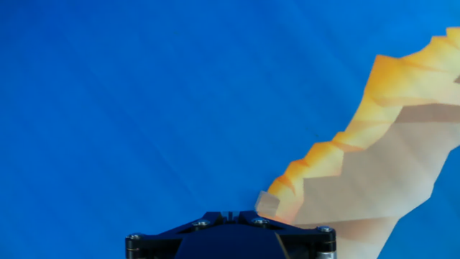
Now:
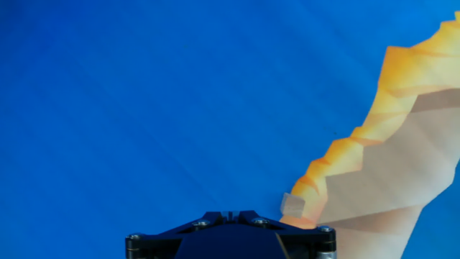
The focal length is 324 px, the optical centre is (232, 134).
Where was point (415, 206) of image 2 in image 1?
[391, 217]
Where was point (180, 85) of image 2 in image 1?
[168, 72]
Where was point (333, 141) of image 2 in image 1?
[314, 143]
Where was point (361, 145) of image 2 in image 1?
[342, 151]
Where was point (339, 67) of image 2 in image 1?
[327, 71]
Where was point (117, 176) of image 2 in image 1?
[96, 157]
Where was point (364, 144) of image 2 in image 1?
[344, 150]
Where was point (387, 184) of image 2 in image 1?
[365, 192]
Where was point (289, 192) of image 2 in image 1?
[265, 190]
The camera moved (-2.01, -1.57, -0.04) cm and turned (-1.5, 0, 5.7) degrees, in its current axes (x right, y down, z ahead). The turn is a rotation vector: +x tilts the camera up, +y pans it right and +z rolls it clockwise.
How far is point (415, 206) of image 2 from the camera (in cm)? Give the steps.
Same point in image 1: (391, 217)
Lens distortion: small
With the camera's turn undone = (391, 217) rotated by (1.5, 0, -5.7) degrees = (397, 192)
Parallax in x = 397 - 415 = -18 px
Pixels from centre = 397 - 232 = 165 px
Depth = (focal length * move right - pixels from centre * move ahead) / parallax = (324 * (-2.01) - 165 * (-0.04)) / (-18) = (-651.24 - (-6.6)) / (-18) = -644.64 / (-18) = 35.8 cm
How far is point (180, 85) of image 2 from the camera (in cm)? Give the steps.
Same point in image 1: (168, 72)
Lens distortion: small
With the camera's turn undone = (168, 72) rotated by (1.5, 0, -5.7) degrees = (161, 70)
Parallax in x = 161 - 180 = -19 px
Pixels from centre = 161 - 232 = -71 px
Depth = (focal length * move right - pixels from centre * move ahead) / parallax = (324 * (-2.01) - (-71) * (-0.04)) / (-19) = (-651.24 - 2.84) / (-19) = -654.08 / (-19) = 34.4 cm
